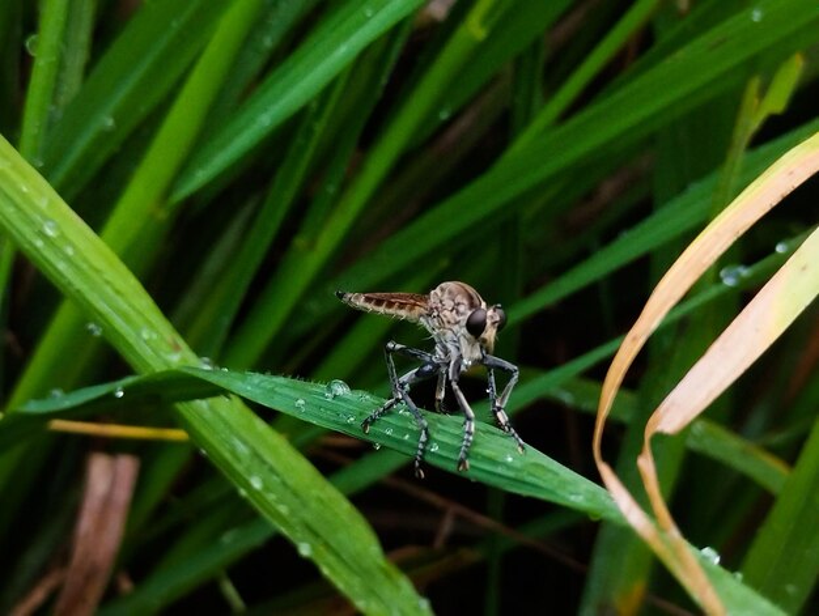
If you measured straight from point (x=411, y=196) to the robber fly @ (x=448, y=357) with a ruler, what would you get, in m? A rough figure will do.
0.03 metres.
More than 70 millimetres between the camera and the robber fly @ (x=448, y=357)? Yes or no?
Yes.
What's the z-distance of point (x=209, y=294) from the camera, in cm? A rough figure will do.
14 centimetres.
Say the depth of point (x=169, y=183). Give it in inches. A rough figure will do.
5 inches.
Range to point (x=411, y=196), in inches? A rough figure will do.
6 inches.
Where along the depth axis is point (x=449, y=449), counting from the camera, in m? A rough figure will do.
0.10 metres.
